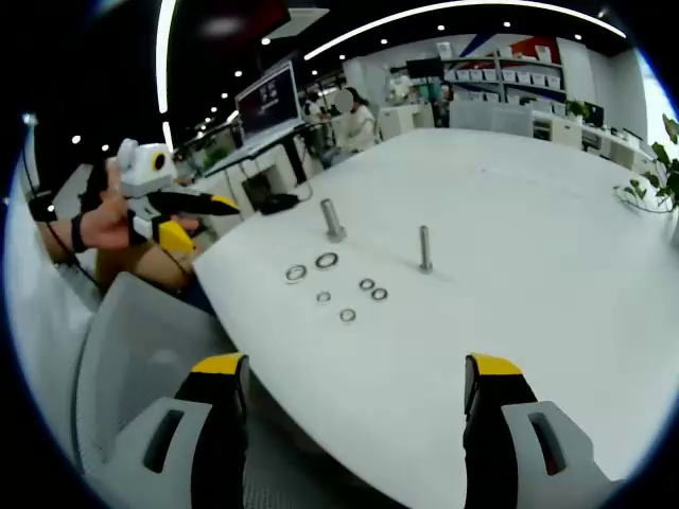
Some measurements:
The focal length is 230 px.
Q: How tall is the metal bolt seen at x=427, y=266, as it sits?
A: As it sits, the metal bolt seen at x=427, y=266 is 5.5 cm tall.
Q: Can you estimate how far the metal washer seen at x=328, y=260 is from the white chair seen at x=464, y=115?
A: Straight-line distance, the white chair seen at x=464, y=115 to the metal washer seen at x=328, y=260: 111.5 cm.
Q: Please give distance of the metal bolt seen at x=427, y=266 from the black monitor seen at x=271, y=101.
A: As the crow flies, the metal bolt seen at x=427, y=266 to the black monitor seen at x=271, y=101 is 79.9 cm.
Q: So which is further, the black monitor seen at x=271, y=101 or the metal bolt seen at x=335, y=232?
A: Of the black monitor seen at x=271, y=101 and the metal bolt seen at x=335, y=232, the camera is farther from the black monitor.
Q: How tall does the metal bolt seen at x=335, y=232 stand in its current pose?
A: The metal bolt seen at x=335, y=232 rises 6.6 cm from the table.
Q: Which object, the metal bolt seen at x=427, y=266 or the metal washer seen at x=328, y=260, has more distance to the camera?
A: Given the metal bolt seen at x=427, y=266 and the metal washer seen at x=328, y=260, the farther one from the lens is the metal washer.
